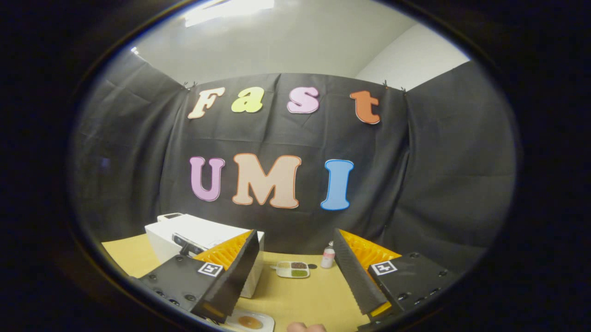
What's the z-distance of the spot at pixel <292, 238> from the camera? Answer in meters. Tell me briefly. Roughly 0.735 m.
What's the z-distance of the microwave at <203, 230> from the camera? Answer in meters. Tell me briefly. Roughly 0.435 m.
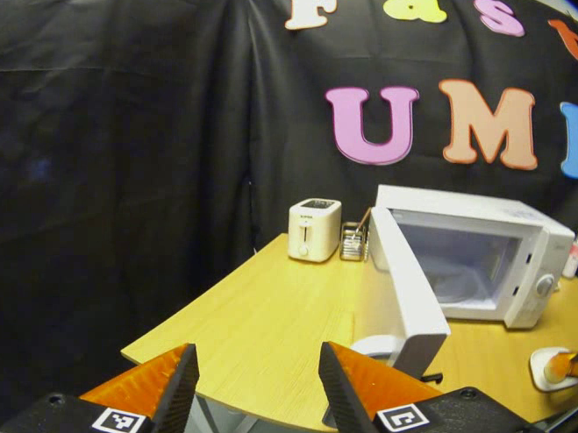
What's the z-distance of the table at <256, 334> from the camera? Answer in meters. Tell me briefly. Roughly 0.454 m.
What's the z-distance of the spot at pixel <277, 269> from the camera? Answer in meters. Tell me briefly. Roughly 0.726 m.
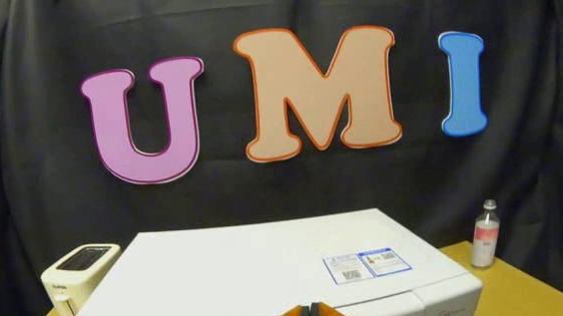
What's the z-distance of the microwave oven at <258, 278> from the camera? Answer in meters. Tell me briefly. Roughly 0.285 m.
What's the z-distance of the spot at pixel <244, 266> from the camera? Answer in meters. Tell me briefly. Roughly 0.313 m.
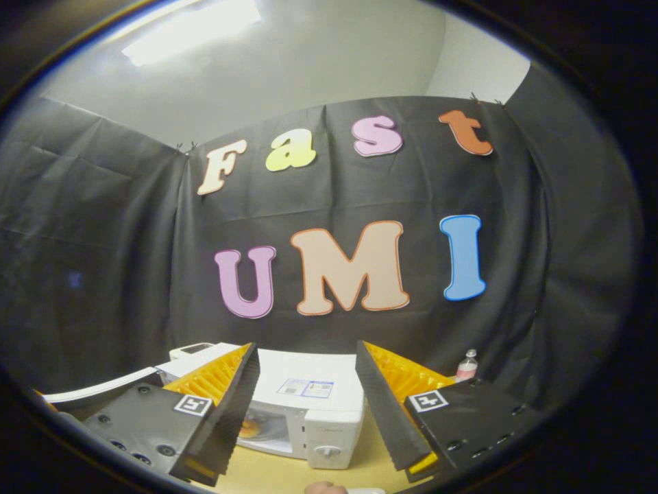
What's the z-distance of the microwave oven at <312, 412> from the camera? Answer in meters. Tell me briefly. Roughly 0.231 m.
What's the z-distance of the spot at pixel <456, 241> from the camera? Answer in meters. Tell me briefly. Roughly 0.622 m.
